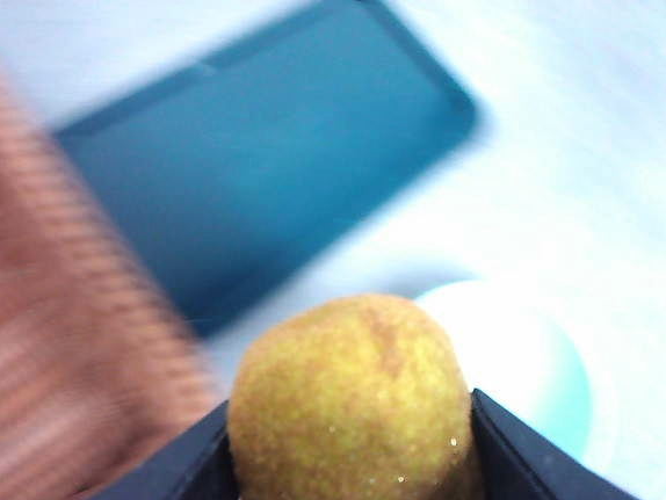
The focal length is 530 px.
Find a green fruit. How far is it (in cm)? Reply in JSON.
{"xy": [355, 458], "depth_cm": 8.8}
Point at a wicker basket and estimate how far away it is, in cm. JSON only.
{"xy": [94, 377], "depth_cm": 27.7}
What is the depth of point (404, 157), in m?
0.364
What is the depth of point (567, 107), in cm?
40.9
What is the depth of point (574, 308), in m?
0.356
